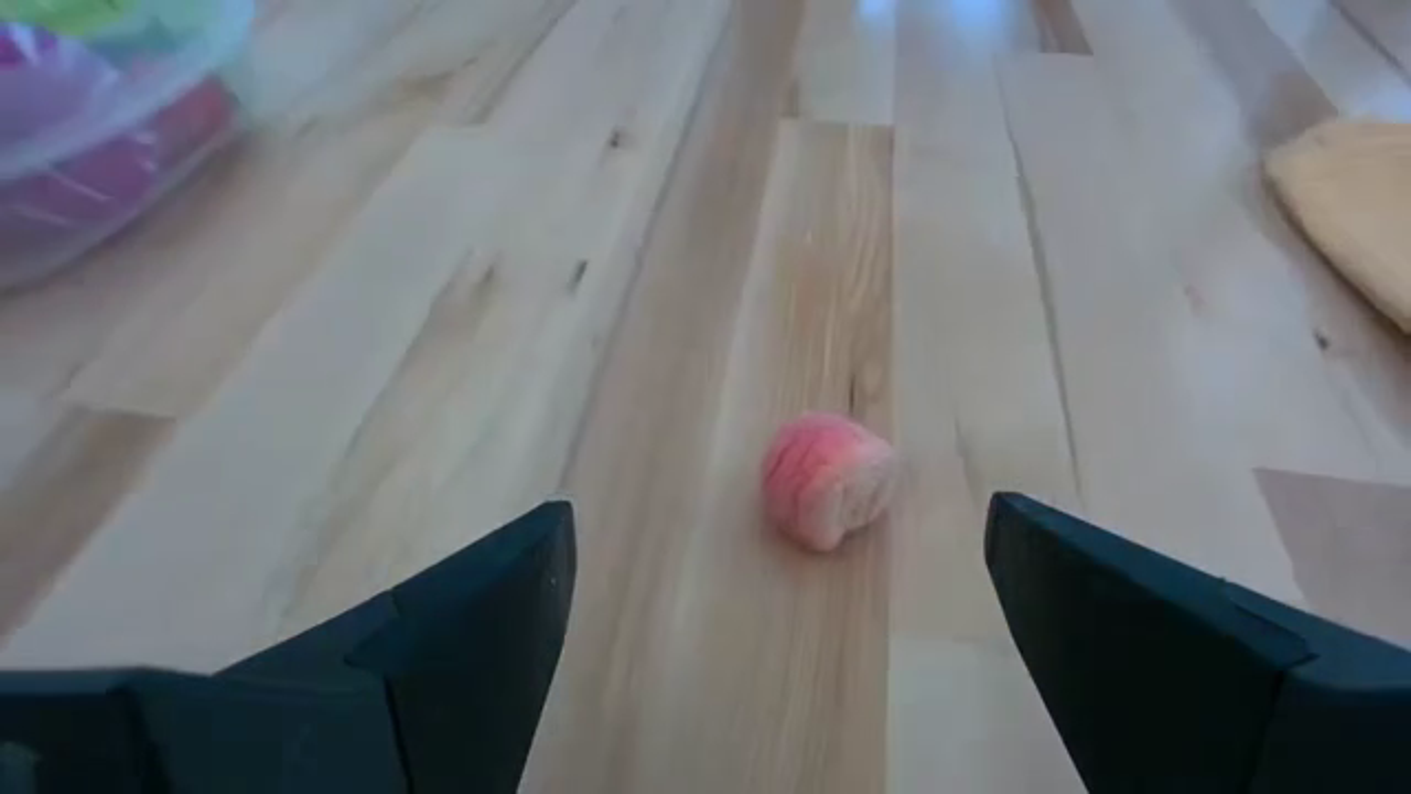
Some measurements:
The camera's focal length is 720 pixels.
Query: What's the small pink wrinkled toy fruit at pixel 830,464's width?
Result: Probably around 0.028 m.
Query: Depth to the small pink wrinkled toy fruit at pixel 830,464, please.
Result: Around 0.143 m.
